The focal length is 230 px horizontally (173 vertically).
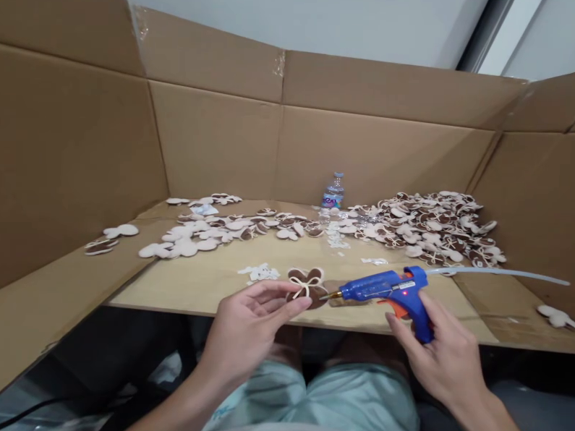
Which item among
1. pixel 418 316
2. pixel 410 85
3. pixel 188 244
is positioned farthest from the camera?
pixel 410 85

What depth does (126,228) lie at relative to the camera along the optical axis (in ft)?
1.959

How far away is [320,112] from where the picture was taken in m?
0.735

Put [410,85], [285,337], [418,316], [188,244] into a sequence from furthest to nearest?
[410,85], [188,244], [285,337], [418,316]

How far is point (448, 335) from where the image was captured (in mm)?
200

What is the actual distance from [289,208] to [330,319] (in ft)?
1.796

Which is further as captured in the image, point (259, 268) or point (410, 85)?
point (410, 85)

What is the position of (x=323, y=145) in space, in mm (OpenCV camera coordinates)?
(129, -327, 783)

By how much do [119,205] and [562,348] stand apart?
1.017 m

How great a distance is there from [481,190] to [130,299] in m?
1.010

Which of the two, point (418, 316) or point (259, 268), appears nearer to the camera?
point (418, 316)

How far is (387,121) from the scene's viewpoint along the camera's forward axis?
718mm

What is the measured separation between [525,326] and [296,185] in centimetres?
77.8

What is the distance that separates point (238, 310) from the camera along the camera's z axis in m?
0.231

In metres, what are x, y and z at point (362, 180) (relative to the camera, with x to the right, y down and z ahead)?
(0.285, -0.174, 0.817)

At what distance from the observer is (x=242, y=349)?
7.92 inches

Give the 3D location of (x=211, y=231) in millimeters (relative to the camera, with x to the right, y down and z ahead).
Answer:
(-190, 55, 621)

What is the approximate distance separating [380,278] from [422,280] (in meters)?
0.049

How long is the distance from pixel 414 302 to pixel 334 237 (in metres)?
0.421

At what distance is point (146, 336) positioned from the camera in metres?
0.873

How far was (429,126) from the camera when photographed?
0.695 m

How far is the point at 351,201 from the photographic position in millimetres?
856
